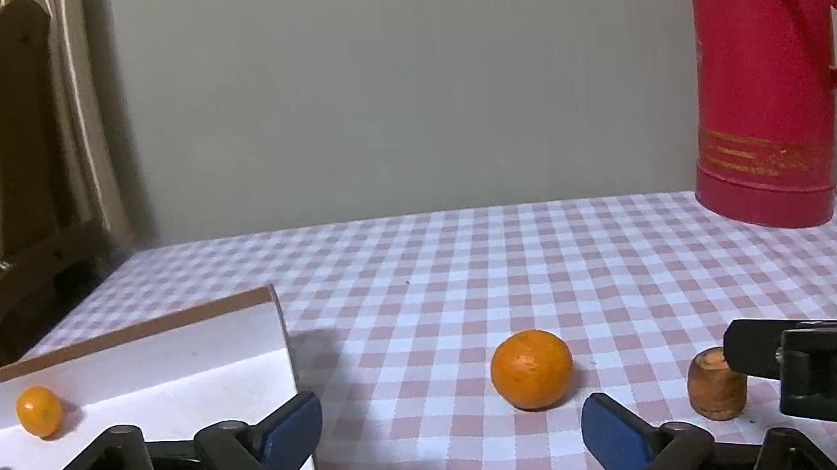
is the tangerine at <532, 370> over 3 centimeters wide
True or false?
true
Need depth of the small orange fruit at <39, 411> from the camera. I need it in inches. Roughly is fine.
I'd estimate 8 inches.
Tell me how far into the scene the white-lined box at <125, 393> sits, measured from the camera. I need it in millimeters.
264 millimeters from the camera.
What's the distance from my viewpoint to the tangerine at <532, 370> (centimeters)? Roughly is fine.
The depth is 22 centimeters.
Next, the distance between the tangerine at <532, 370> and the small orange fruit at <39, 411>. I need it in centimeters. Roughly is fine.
My estimate is 29 centimeters.
